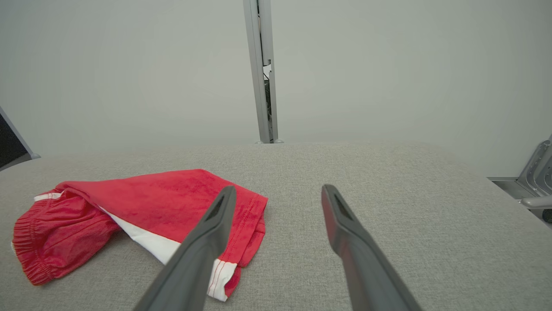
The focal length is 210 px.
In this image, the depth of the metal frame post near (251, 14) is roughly 0.569m.
